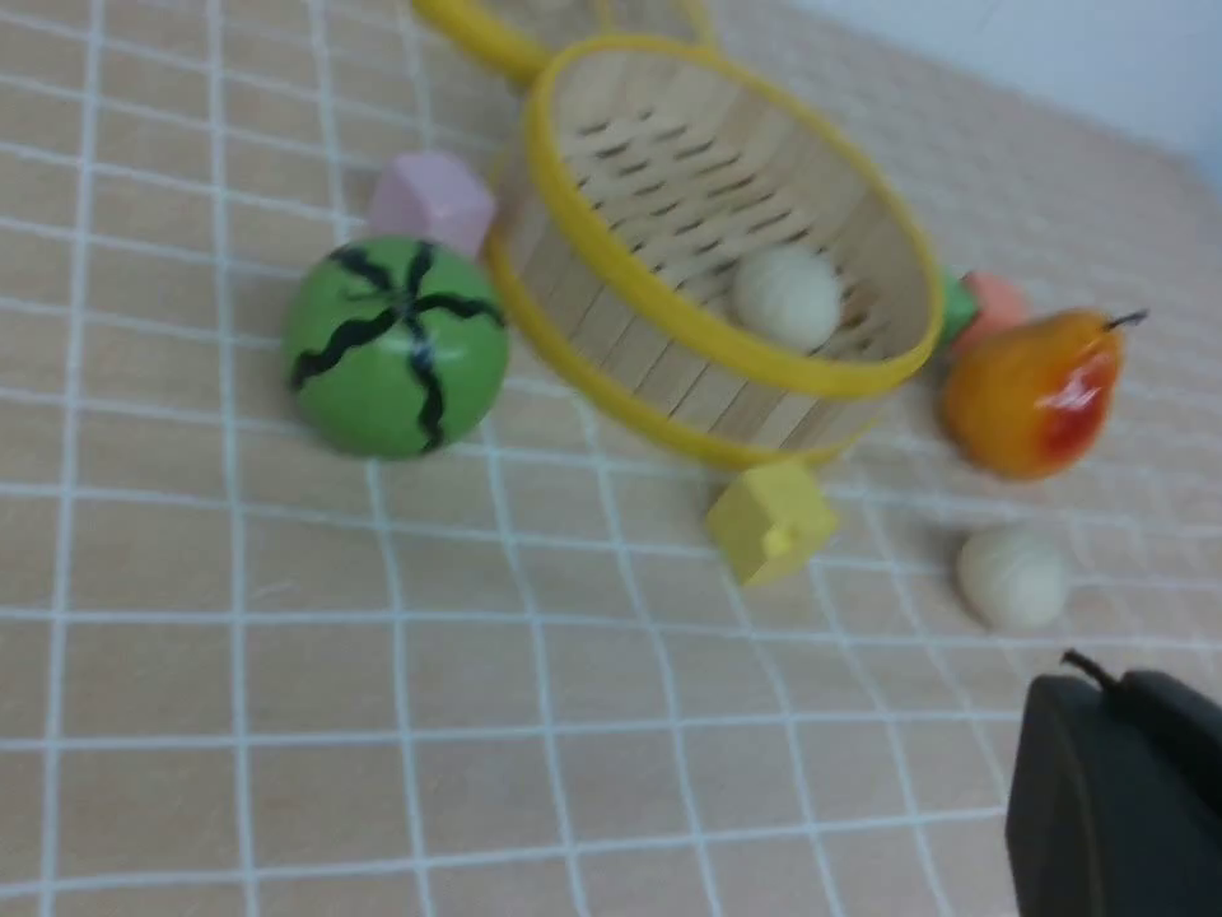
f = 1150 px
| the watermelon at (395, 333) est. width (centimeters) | 7.4 |
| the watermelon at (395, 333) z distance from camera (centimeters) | 36.7 |
